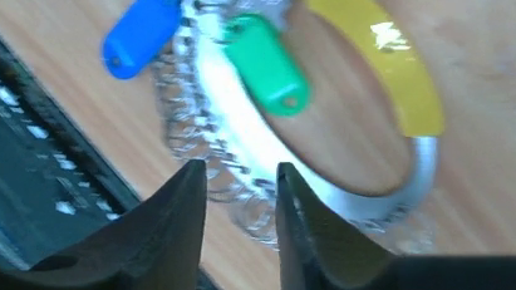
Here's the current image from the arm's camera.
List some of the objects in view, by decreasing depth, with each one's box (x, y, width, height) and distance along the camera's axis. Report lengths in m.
1. metal chain: [152, 16, 124, 231], 0.222 m
2. green key tag: [225, 14, 86, 103], 0.201 m

